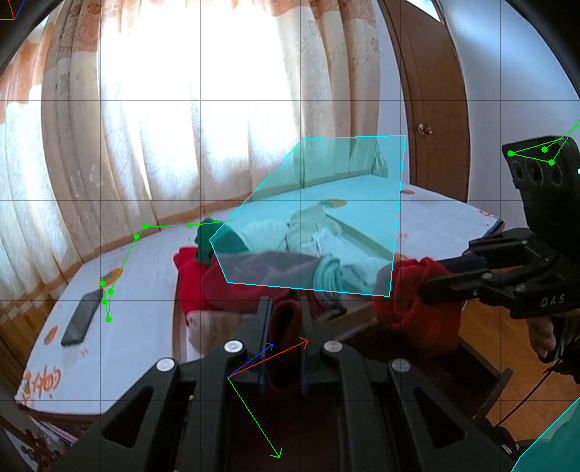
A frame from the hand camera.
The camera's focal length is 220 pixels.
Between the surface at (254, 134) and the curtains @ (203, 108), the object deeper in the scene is the surface at (254, 134).
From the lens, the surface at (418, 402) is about 4.9 centimetres away.
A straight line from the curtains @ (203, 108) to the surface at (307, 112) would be 33.0 centimetres long.
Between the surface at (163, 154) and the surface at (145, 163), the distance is 5.9 centimetres.
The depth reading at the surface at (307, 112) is 62.2 centimetres.
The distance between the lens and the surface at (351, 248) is 28.1 centimetres.
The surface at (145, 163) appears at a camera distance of 50.9 centimetres.
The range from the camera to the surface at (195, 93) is 46.7 centimetres.
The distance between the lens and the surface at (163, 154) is 52.2 centimetres.
